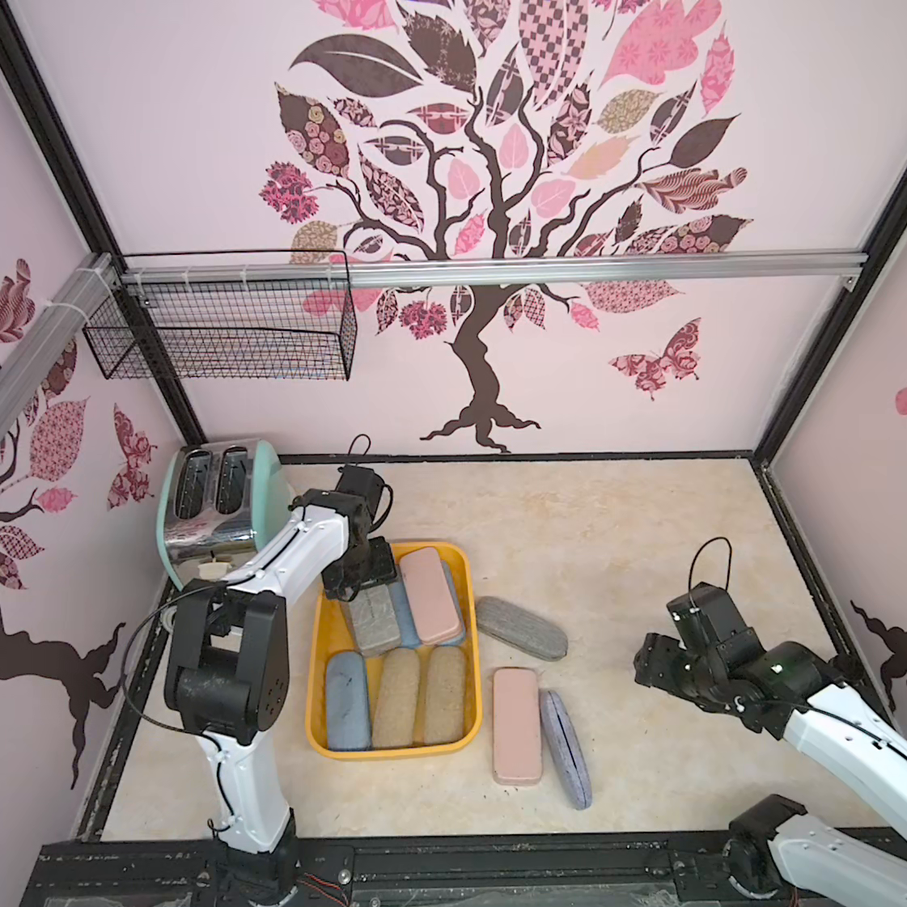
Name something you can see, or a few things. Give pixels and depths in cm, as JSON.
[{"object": "beige glasses case in tray", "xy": [442, 697], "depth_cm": 86.8}, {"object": "lavender glasses case", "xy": [561, 735], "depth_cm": 81.2}]
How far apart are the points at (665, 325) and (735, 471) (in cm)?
35.9
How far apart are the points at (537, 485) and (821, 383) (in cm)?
56.2
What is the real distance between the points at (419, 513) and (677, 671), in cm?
58.5
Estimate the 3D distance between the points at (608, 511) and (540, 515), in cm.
13.7
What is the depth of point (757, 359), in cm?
114.2
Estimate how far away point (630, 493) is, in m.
1.18
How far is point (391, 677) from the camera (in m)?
0.89
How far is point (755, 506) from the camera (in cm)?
116.3
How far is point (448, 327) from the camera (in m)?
1.06
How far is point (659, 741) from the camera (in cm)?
87.1
